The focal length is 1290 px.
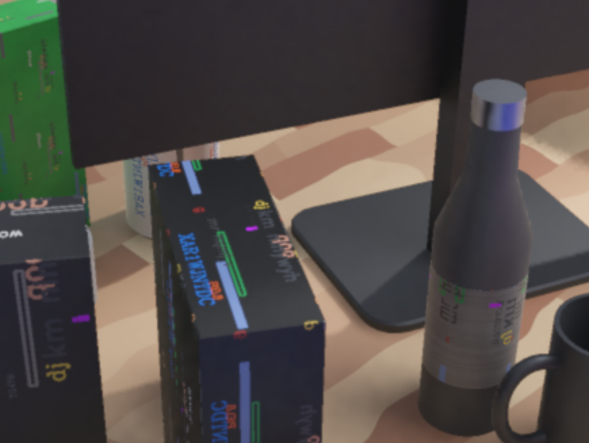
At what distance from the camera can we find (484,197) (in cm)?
73.8

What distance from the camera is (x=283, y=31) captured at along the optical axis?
84.0 centimetres

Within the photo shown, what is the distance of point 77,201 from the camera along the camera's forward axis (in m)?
0.708

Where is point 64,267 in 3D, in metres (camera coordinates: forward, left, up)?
(0.665, 0.117, -0.024)

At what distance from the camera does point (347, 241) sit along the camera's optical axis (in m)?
0.993

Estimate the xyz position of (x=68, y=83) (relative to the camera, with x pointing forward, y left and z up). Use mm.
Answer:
(795, 137, 83)

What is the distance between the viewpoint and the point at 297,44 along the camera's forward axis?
849 millimetres

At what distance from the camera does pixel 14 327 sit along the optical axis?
2.226 feet

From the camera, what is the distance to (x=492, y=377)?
2.609 ft

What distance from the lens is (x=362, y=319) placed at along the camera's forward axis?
920 mm

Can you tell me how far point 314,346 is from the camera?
580 millimetres
